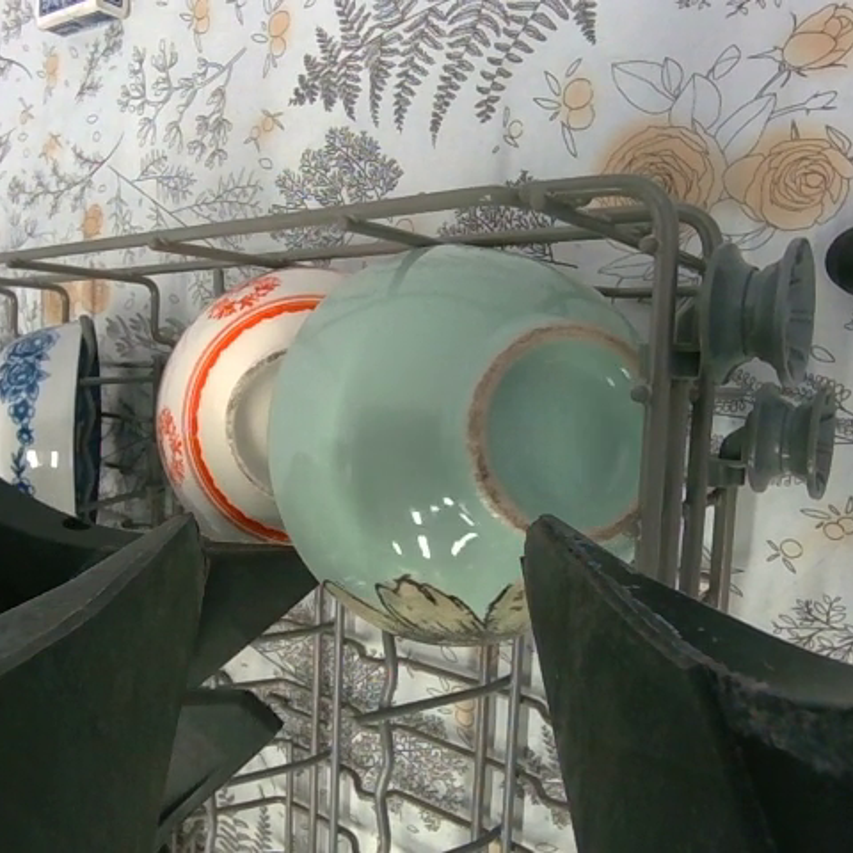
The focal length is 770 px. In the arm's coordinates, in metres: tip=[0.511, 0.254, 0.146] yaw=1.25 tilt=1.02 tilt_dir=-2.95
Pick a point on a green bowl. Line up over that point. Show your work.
Green bowl: at (455, 413)
Spot straight below the gripper: (458, 510)
Gap right in the image ≈ 0.000 m
Gap up in the image ≈ 0.022 m
Image right, in the arm's axes = (cos(yaw), sin(yaw)) = (cos(1.25), sin(1.25)) = (0.315, 0.949)
Image up, in the arm's axes = (-sin(yaw), cos(yaw)) = (-0.949, 0.315)
Move = gap right × image right + gap up × image up = 0.000 × (0.315, 0.949) + 0.022 × (-0.949, 0.315) = (-0.021, 0.007) m
New position = tip + move = (0.511, 0.254) + (-0.021, 0.007) = (0.490, 0.261) m
Length of the move = √((-0.021)² + 0.007²) = 0.022 m
Lined up already (within 0.02 m)? 0.022 ≥ 0.02, so no
